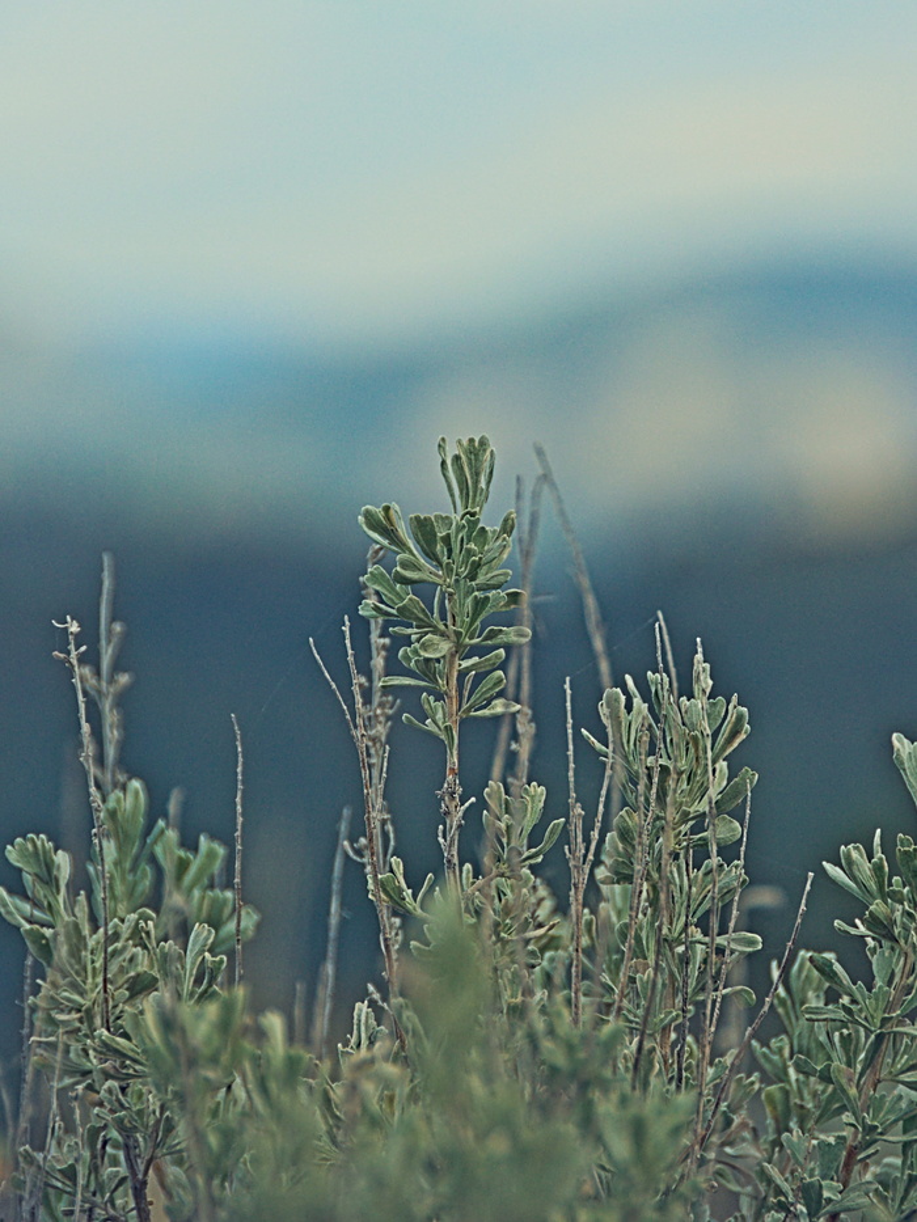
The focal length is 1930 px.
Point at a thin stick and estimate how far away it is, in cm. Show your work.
Location: (713, 896)
Opposite edges: (697, 641), (701, 1116)
Apparent size = sqrt((701 - 697)^2 + (1116 - 641)^2) = 475 px
Physical size: about 18.4 cm
Depth = focal length * physical size / apparent size = 1930 * 18.4 / 475 = 74.8 cm
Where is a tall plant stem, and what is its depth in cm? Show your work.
Location: (368, 816)
Opposite edges: (345, 616), (404, 1048)
Apparent size = sqrt((404 - 345)^2 + (1048 - 616)^2) = 436 px
Physical size: about 18.1 cm
Depth = focal length * physical size / apparent size = 1930 * 18.1 / 436 = 80.1 cm
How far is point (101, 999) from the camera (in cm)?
78.0
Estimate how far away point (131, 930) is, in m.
0.812
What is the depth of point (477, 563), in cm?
79.6
